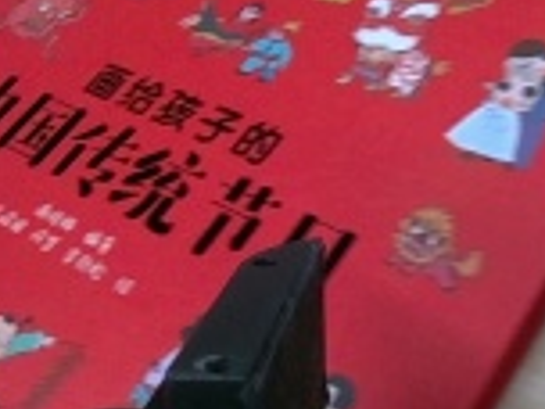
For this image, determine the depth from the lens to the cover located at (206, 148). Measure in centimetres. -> 15.9
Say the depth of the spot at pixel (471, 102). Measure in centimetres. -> 14.5
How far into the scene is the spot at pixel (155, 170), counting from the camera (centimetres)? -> 16.0
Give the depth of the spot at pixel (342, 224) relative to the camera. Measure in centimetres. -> 13.8
